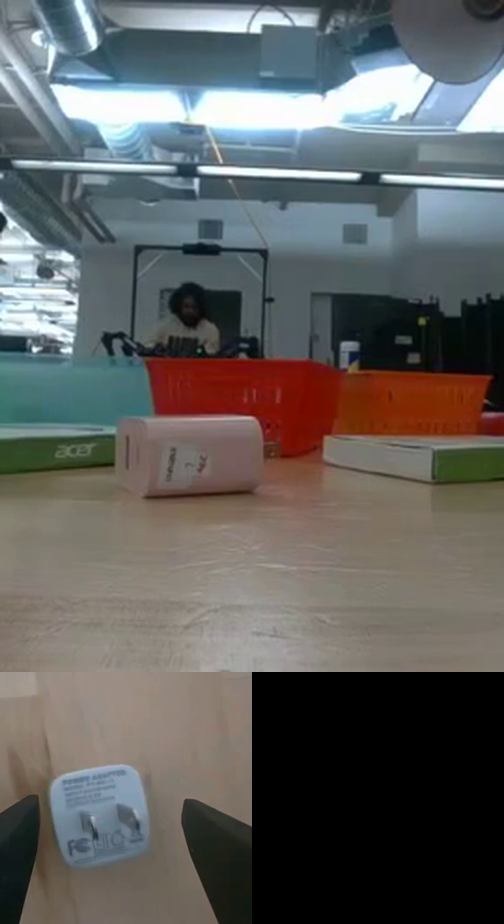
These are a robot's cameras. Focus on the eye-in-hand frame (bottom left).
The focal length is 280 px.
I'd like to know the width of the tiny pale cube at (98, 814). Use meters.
~0.032 meters
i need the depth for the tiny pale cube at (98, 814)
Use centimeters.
~9.2 centimeters
